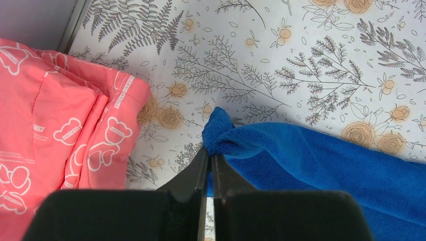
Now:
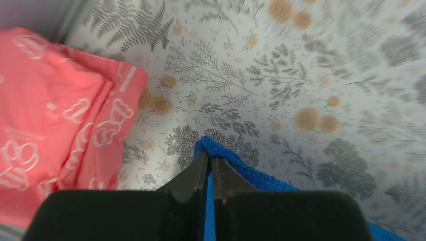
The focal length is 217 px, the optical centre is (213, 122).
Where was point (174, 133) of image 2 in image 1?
[186, 151]
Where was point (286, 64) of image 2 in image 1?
[331, 63]
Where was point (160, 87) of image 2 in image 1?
[168, 96]
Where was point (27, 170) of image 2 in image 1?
[23, 195]
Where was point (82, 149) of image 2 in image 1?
[76, 174]
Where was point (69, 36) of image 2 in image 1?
[72, 40]
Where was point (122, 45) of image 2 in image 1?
[125, 48]
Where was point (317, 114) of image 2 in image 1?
[374, 131]
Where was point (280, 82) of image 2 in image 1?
[322, 88]
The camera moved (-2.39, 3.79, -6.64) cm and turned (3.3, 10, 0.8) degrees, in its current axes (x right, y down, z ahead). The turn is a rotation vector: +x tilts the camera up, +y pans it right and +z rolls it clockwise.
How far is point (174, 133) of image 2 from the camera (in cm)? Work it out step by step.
Match in image 1: (186, 151)
Lens distortion: small
Corrected for the turn = (186, 151) rotated by (-3.3, -10, -0.8) degrees = (146, 166)
Disparity in y = 166 - 133 = 33 px
Pixels from centre = 166 - 122 = 44 px
Depth = (focal length × move down - pixels from centre × move ahead) / disparity = (217 × 3.79 - 44 × (-6.64)) / 33 = (822.43 - (-292.16)) / 33 = 1114.59 / 33 = 33.8 cm
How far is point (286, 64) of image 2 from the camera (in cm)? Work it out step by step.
Match in image 1: (331, 63)
Lens distortion: small
Corrected for the turn = (331, 63) rotated by (-3.3, -10, -0.8) degrees = (284, 79)
Disparity in y = 79 - 64 = 15 px
Pixels from centre = 79 - 122 = -43 px
Depth = (focal length × move down - pixels from centre × move ahead) / disparity = (217 × 3.79 - (-43) × (-6.64)) / 15 = (822.43 - 285.52) / 15 = 536.91 / 15 = 35.8 cm
